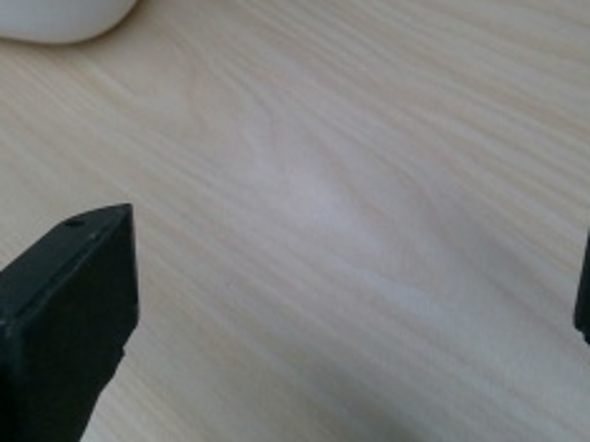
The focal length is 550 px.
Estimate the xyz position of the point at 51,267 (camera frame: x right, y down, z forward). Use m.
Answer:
(-0.032, 0.006, 0.073)

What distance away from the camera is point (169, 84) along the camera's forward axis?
208 mm

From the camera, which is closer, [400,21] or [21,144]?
[21,144]

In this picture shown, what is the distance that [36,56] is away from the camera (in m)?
0.215

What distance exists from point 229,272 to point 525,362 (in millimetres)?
93

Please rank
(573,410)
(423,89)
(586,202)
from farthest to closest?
1. (423,89)
2. (586,202)
3. (573,410)

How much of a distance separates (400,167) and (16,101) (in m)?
0.145

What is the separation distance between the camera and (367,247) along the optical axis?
0.583 feet

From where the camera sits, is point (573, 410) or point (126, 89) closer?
point (573, 410)

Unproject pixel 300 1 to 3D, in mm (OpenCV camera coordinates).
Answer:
(2, -94, 228)

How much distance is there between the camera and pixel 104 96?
0.206 meters

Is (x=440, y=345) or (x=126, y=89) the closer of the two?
(x=440, y=345)

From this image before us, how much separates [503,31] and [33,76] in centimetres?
18.9

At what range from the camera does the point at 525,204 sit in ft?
0.604

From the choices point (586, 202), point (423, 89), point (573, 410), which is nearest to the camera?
point (573, 410)

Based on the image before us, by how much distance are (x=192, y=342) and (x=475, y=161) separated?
114 millimetres

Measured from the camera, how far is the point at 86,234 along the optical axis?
0.081m

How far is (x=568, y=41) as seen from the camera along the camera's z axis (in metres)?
0.217

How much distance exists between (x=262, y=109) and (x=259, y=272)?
0.064 meters

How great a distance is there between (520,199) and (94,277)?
0.495 feet

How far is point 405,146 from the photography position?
0.638ft

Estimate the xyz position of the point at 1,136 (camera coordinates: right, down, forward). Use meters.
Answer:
(-0.107, -0.031, 0.198)

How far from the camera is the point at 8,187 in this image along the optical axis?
0.618 ft
